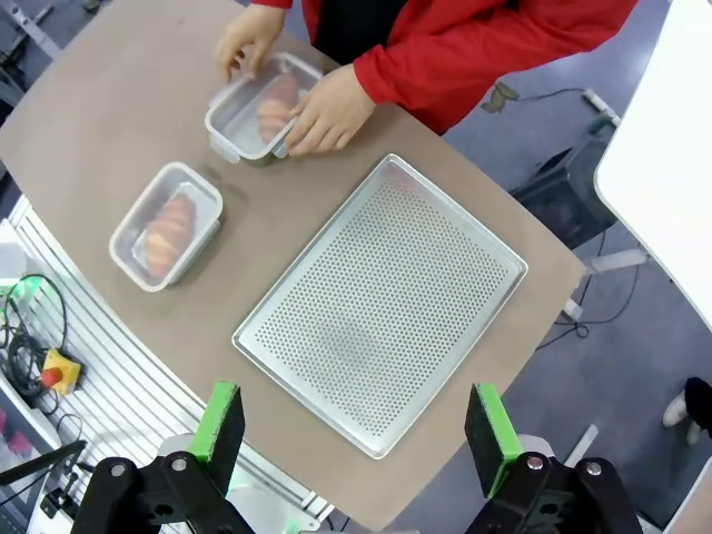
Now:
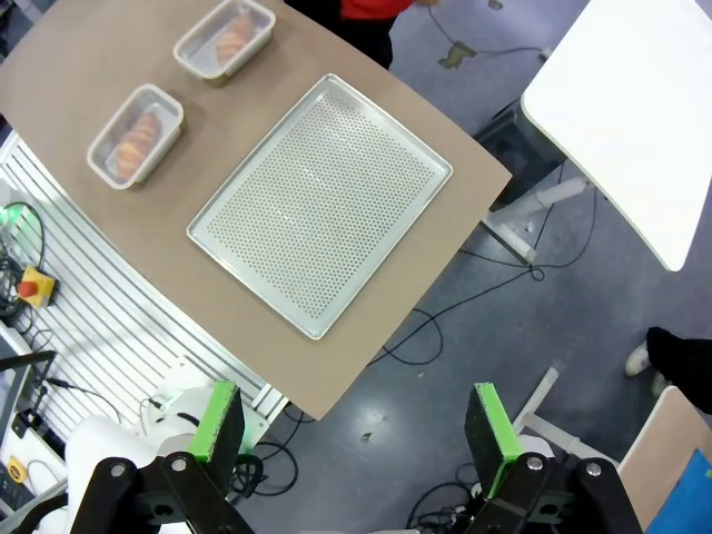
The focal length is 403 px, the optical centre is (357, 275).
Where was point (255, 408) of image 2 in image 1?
[304, 508]
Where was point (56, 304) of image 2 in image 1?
[83, 389]
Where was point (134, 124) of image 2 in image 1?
[162, 205]
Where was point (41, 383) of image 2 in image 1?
[71, 468]
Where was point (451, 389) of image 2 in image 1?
hidden
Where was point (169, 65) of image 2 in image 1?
[201, 136]
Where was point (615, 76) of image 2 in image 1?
[681, 141]
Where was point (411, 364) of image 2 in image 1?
hidden
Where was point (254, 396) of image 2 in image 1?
[303, 497]
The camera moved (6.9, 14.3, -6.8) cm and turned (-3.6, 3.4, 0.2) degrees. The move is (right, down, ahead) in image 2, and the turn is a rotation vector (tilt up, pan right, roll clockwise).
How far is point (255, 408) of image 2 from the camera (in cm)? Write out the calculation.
Match in image 1: (304, 508)
Lens distortion: too large to triangulate
Depth by eye: about 81.3 cm
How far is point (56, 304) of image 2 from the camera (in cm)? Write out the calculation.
Match in image 1: (83, 389)
Lens distortion: too large to triangulate
Depth by eye: about 77.3 cm
